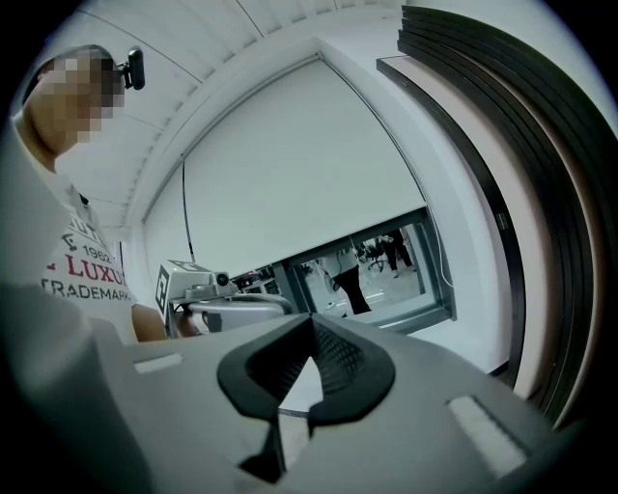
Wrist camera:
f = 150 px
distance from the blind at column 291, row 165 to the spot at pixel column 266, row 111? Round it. Approximately 61cm.
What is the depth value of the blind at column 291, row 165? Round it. Approximately 87cm.
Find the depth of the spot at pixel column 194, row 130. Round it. Approximately 97cm.
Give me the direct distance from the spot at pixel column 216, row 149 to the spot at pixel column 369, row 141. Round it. Approximately 130cm.
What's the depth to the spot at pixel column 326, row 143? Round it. Approximately 80cm.
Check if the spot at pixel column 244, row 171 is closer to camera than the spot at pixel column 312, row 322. No.
